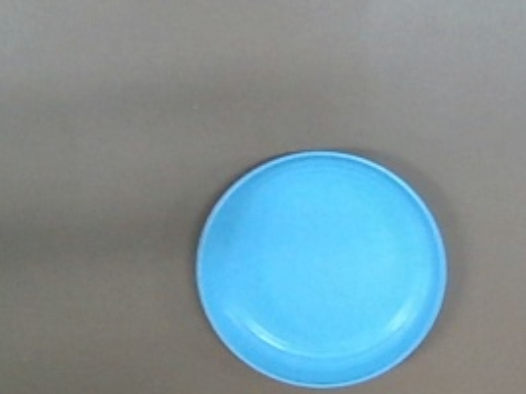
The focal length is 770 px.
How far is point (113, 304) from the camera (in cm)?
64.8
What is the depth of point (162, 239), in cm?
63.7
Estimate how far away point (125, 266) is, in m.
0.642
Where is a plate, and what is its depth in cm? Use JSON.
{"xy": [320, 259], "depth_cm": 63.2}
